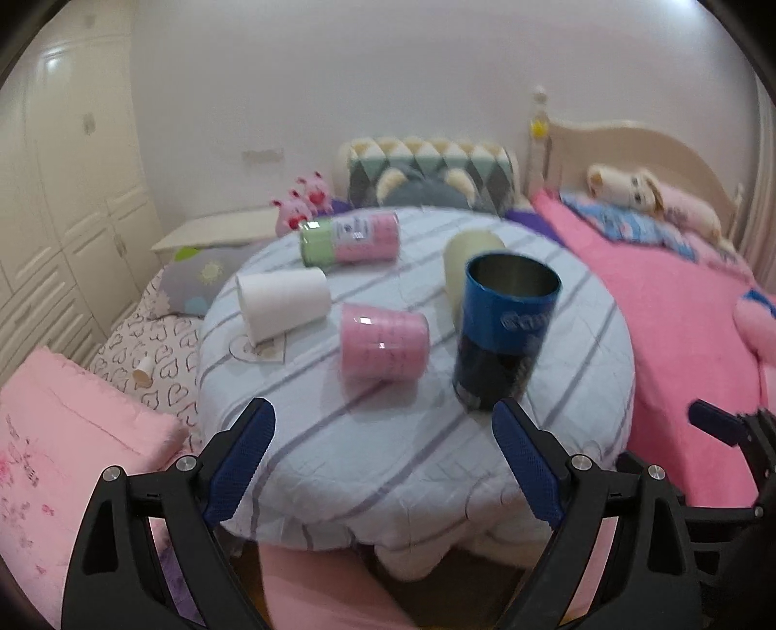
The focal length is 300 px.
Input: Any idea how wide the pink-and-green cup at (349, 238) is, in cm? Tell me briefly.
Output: Edge to edge, the pink-and-green cup at (349, 238) spans 6.6 cm.
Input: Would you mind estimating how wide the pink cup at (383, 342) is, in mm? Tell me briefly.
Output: Edge to edge, the pink cup at (383, 342) spans 67 mm.
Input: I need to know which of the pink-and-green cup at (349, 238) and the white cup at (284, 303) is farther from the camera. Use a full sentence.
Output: Of the pink-and-green cup at (349, 238) and the white cup at (284, 303), the one sitting further away is the pink-and-green cup.
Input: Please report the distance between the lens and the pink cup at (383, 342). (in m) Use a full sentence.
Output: The estimated depth of the pink cup at (383, 342) from the camera is 0.220 m.
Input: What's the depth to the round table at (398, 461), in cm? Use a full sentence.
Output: The estimated depth of the round table at (398, 461) from the camera is 19.4 cm.
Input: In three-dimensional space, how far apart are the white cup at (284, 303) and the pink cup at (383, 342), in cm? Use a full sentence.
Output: The 3D distance between the white cup at (284, 303) and the pink cup at (383, 342) comes to 10.9 cm.
